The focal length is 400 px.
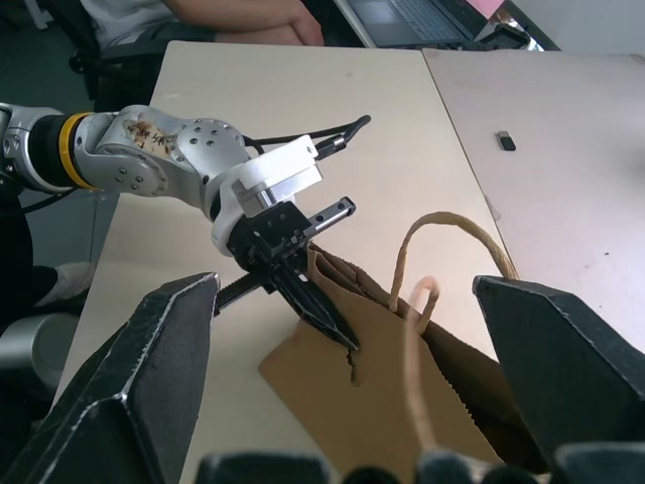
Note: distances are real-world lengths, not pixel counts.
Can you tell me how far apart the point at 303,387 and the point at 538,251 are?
11.27 inches

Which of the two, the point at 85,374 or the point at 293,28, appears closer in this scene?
the point at 85,374

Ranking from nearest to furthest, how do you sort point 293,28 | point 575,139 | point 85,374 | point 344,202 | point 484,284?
1. point 85,374
2. point 484,284
3. point 344,202
4. point 575,139
5. point 293,28

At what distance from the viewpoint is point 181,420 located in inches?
2.89

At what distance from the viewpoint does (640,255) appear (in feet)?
1.358

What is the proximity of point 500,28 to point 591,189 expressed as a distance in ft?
2.321

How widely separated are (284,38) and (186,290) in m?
0.902

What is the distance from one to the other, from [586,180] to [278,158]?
1.420ft

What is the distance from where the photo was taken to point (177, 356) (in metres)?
0.074

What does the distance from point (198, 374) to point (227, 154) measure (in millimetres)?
207

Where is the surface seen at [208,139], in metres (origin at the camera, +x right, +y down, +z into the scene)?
(-0.075, -0.071, 0.273)

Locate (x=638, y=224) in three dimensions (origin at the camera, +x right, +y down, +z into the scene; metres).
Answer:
(0.362, -0.020, 0.441)

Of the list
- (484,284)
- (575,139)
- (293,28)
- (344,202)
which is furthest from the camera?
(293,28)

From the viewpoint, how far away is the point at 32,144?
0.293 m

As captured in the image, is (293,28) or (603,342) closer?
(603,342)

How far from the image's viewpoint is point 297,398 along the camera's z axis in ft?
0.939

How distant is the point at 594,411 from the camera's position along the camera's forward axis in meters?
0.064

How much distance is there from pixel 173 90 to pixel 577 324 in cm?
55.2

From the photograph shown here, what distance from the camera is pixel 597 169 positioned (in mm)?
495

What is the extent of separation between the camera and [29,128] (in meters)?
0.294

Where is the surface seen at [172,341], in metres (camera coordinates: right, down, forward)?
(-0.027, 0.018, 0.073)

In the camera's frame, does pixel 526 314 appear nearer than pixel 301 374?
Yes

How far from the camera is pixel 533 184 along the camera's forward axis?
471 millimetres
